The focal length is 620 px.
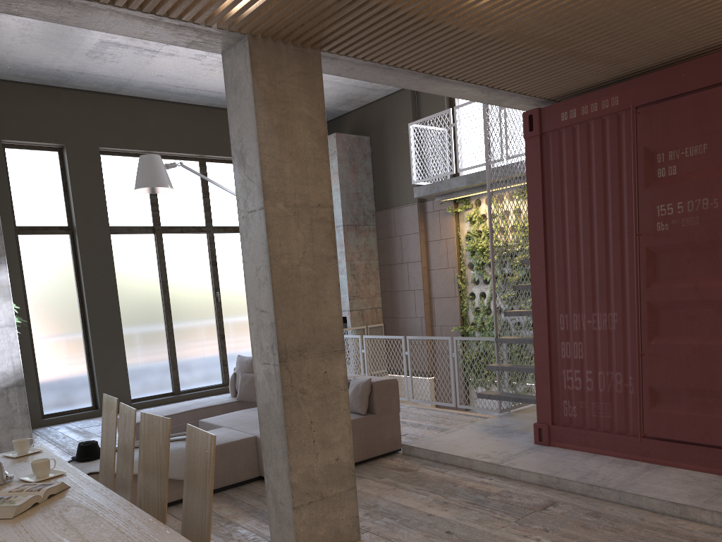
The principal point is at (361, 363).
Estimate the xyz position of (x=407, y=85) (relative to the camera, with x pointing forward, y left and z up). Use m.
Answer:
(4.76, -0.36, 2.15)

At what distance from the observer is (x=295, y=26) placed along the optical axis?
3.55 meters

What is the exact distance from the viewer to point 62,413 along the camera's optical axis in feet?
32.1

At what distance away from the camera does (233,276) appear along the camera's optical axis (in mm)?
11631

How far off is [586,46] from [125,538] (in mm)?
4189

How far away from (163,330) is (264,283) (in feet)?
24.7

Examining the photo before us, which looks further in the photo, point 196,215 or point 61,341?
point 196,215

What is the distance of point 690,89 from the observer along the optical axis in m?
4.53

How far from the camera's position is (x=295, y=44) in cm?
380

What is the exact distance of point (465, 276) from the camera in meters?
10.6

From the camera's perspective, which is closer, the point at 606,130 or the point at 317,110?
the point at 317,110

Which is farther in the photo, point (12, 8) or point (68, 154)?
point (68, 154)

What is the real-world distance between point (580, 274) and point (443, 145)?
581 cm

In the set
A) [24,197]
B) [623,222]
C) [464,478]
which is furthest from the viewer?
[24,197]

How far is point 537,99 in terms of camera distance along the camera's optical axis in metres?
5.43

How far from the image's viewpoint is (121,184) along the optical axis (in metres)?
10.3

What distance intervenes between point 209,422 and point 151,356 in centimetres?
461

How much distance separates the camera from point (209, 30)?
11.5ft

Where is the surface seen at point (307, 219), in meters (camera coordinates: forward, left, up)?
(3.93, 0.34, 0.92)

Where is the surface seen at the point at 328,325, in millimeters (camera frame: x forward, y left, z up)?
(4076, 216, 254)

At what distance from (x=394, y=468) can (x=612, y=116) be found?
3.59 metres

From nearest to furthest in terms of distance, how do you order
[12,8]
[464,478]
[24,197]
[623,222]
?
1. [12,8]
2. [623,222]
3. [464,478]
4. [24,197]

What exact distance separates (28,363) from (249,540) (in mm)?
6578
